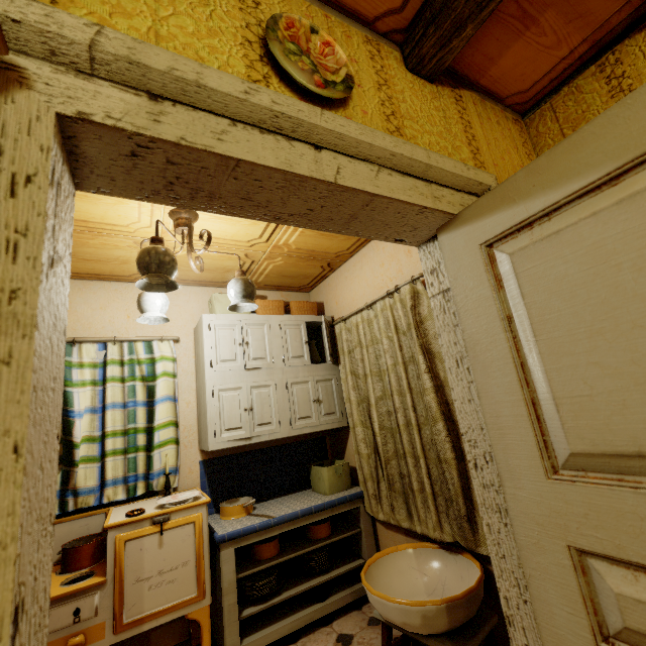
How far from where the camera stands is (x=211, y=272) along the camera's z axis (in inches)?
120

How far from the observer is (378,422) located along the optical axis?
8.35ft

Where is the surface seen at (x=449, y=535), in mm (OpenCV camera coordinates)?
(802, 1345, 2045)

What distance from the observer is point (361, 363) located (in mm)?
2770

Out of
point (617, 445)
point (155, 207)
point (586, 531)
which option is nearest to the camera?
point (617, 445)

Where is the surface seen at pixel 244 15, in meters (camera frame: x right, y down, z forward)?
(-0.23, -0.89, 0.93)

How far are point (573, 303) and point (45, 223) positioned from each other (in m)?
1.11

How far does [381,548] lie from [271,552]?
3.14 ft

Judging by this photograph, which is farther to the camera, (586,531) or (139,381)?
(139,381)

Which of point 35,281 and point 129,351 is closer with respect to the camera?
point 35,281

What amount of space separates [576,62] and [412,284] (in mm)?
1341

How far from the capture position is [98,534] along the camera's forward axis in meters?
2.33

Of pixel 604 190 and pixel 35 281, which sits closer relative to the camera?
pixel 35 281

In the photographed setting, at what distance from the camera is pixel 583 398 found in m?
0.79

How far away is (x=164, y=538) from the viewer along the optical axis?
207 cm

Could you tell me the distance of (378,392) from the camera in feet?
8.52

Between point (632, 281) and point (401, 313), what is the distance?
66.3 inches

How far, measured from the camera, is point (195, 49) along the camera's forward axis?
807 mm

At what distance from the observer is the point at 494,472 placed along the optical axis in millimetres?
1017

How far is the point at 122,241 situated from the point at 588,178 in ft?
8.72

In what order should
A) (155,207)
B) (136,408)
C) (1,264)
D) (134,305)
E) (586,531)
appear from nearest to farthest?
(1,264) < (586,531) < (155,207) < (136,408) < (134,305)

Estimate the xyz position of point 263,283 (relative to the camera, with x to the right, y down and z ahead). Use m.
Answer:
(-0.63, -0.43, 3.47)

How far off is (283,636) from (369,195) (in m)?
2.89
